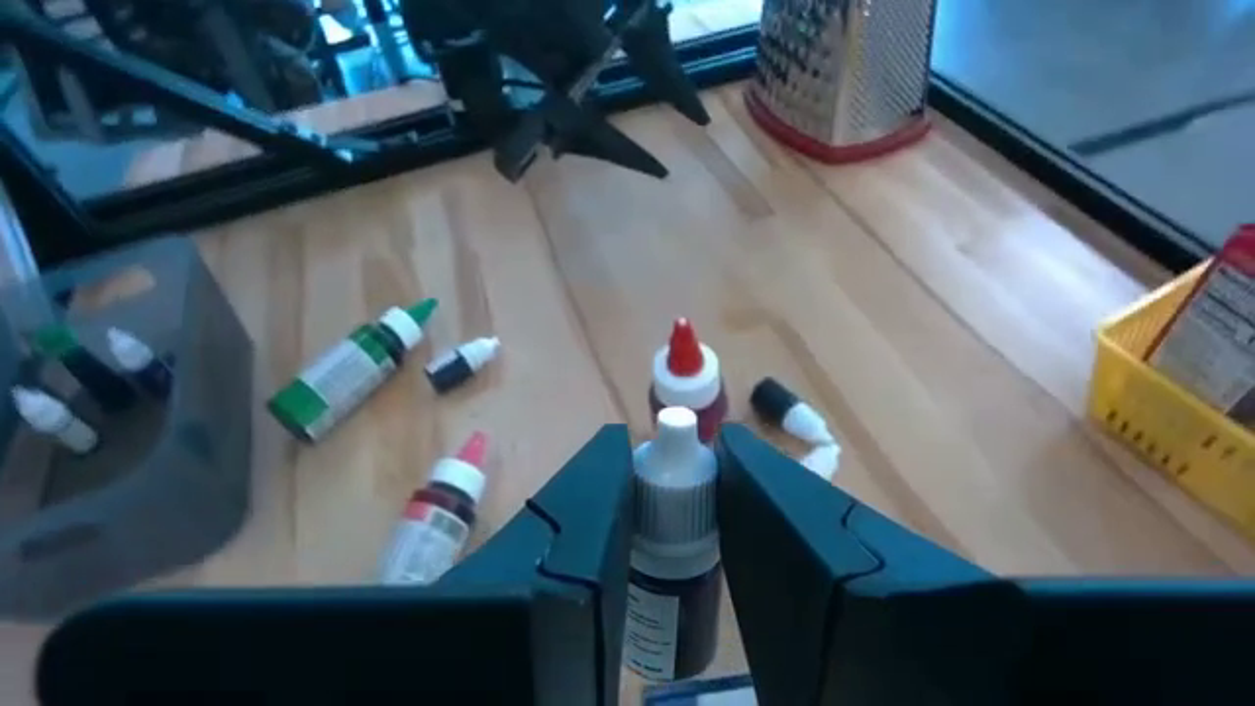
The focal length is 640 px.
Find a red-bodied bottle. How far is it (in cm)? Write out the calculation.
Position in the image: (687, 385)
Edges: (652, 359), (726, 396)
Size in the image = √((726 − 652)² + (396 − 359)²) = 83 px
Actual size ≈ 3.4 cm
Distance = focal length × actual size ÷ size in the image = 640 × 3.4 ÷ 83 = 26.2 cm
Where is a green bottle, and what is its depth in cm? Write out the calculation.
Position in the image: (320, 399)
Edges: (286, 427), (429, 298)
Size in the image = √((429 − 286)² + (427 − 298)²) = 193 px
Actual size ≈ 11.7 cm
Distance = focal length × actual size ÷ size in the image = 640 × 11.7 ÷ 193 = 38.8 cm
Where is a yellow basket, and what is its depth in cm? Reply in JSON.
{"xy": [1197, 444], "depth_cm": 27.7}
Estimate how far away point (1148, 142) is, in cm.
179.6
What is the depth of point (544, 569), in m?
0.06
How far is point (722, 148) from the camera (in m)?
0.54
